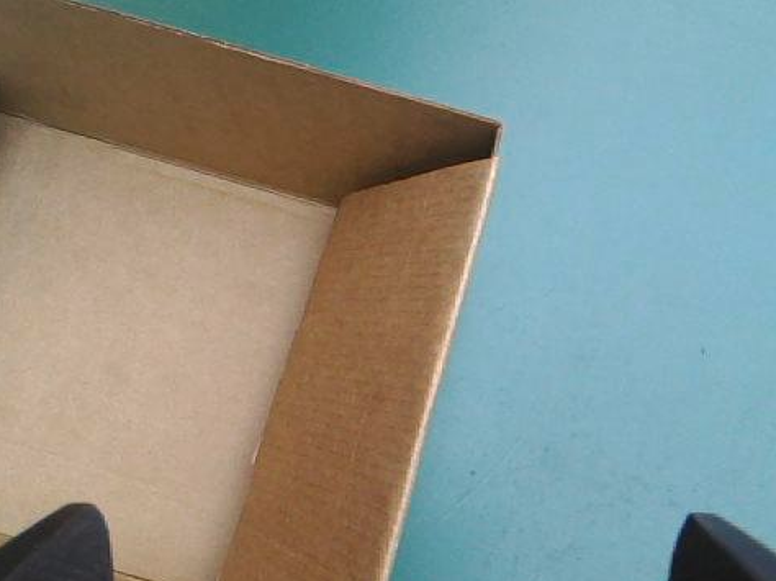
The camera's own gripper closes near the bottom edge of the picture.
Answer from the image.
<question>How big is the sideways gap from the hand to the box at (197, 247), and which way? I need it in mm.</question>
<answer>Should be 87 mm to the left.</answer>
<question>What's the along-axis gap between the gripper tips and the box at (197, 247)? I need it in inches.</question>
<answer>10.2 in forward.</answer>
